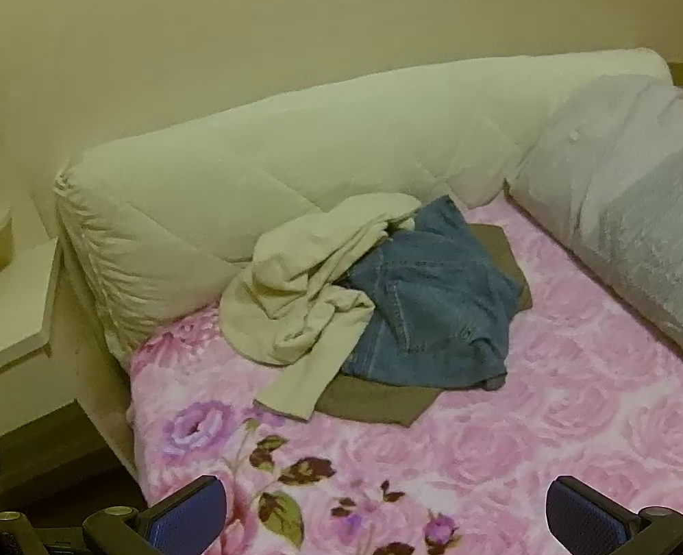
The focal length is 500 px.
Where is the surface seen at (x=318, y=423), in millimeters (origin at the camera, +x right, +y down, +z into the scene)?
(-25, 155, 528)

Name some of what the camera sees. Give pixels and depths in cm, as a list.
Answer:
- blanket (555,431): 47.1 cm
- olive garment (375,407): 53.3 cm

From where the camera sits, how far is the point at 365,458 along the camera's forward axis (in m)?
0.484

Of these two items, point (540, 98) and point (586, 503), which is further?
point (540, 98)

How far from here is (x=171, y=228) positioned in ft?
2.304

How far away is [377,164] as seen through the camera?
78.2 centimetres

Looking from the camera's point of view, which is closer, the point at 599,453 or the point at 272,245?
the point at 599,453

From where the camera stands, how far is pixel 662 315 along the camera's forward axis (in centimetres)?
53.3

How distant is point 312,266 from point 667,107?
0.677 m

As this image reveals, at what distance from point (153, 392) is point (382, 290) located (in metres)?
0.322

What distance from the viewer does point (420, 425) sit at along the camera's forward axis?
0.506 meters

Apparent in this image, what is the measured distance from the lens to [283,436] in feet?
1.701

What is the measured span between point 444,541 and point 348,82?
2.195 feet

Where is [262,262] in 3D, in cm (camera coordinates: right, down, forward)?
(-10.6, -2.2, 67.5)

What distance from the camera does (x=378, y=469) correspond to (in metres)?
0.469

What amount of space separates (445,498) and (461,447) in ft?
0.202

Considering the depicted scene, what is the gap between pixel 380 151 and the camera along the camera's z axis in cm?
77.8
